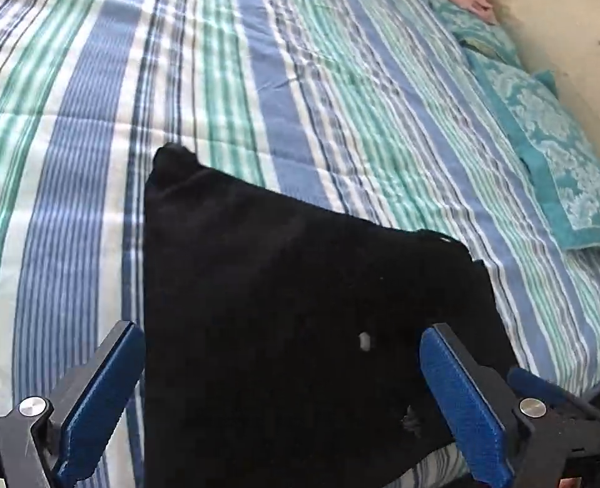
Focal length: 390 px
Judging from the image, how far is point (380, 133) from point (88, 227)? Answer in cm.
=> 40 centimeters
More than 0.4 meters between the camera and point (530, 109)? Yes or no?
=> yes
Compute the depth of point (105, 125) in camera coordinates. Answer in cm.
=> 29 centimeters
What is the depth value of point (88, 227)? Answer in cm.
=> 24 centimeters
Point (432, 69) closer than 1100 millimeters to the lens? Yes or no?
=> yes
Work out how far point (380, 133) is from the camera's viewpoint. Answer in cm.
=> 51 centimeters
